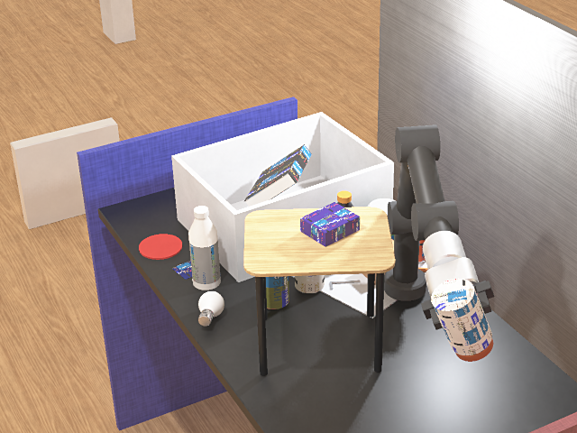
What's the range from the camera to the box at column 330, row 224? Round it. 2.0 meters
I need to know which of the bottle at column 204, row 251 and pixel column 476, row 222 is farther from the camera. pixel column 476, row 222
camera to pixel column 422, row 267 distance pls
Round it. 2.3 meters
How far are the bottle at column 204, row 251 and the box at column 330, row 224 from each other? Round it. 0.4 meters
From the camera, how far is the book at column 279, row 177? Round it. 2.3 meters
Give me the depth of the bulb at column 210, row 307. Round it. 2.2 meters
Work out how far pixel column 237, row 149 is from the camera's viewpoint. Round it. 2.5 meters
